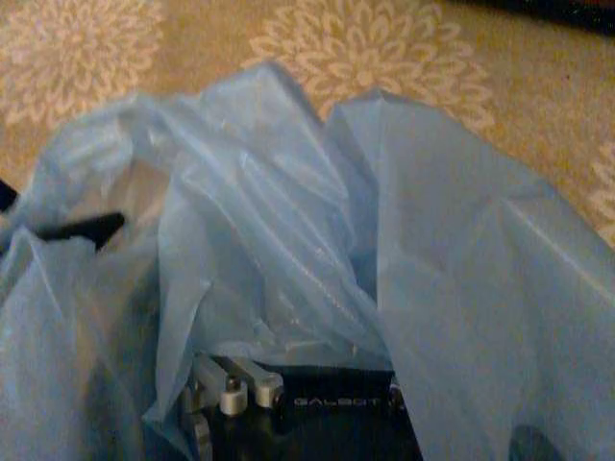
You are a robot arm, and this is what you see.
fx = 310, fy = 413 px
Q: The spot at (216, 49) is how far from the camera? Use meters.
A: Roughly 0.597 meters from the viewpoint.
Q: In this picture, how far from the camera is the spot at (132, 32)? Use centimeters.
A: 61.0 centimeters or so.
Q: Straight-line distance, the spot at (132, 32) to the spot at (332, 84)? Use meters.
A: Best guess: 0.406 meters.
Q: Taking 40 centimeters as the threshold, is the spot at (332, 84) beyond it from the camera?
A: yes
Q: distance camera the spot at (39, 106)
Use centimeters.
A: I'd estimate 54.0 centimeters.
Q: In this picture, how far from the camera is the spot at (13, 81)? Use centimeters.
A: Close to 55.7 centimeters.
